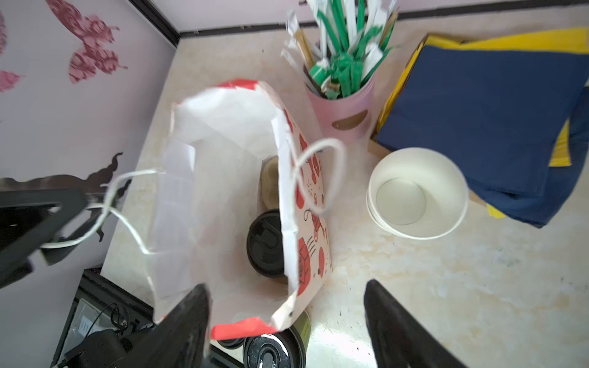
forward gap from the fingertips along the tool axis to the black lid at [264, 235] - 0.16 meters
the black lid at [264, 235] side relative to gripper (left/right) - Left
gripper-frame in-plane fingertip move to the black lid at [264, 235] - 0.03 meters left; 0.12 meters down
